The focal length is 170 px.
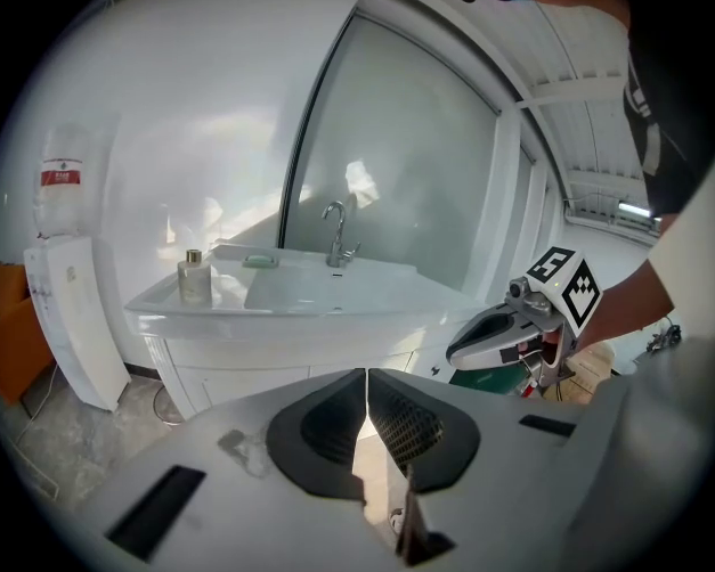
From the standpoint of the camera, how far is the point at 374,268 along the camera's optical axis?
85.3 cm

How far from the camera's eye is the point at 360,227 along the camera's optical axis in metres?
0.925

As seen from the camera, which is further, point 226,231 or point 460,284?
point 460,284

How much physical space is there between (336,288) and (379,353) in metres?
0.252

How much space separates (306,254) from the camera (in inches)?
28.55

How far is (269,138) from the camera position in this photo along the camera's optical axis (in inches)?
20.00

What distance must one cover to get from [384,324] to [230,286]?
392 mm

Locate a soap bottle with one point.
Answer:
[195,277]

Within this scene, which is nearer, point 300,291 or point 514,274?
point 300,291

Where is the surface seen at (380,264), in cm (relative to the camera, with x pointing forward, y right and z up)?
(87.3, 11.7, 10.9)

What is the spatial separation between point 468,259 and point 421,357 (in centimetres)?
125.0

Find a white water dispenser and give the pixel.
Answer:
(71,313)

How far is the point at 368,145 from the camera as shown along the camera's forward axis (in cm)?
77.4

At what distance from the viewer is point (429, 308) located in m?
0.427

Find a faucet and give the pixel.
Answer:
(335, 236)

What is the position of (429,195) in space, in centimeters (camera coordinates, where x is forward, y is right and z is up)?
(100.7, 47.2, 60.1)

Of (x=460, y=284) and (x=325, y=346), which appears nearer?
(x=325, y=346)

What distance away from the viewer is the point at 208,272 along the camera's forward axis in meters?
0.286

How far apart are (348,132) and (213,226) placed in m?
0.782

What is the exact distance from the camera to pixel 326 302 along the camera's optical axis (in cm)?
45.5
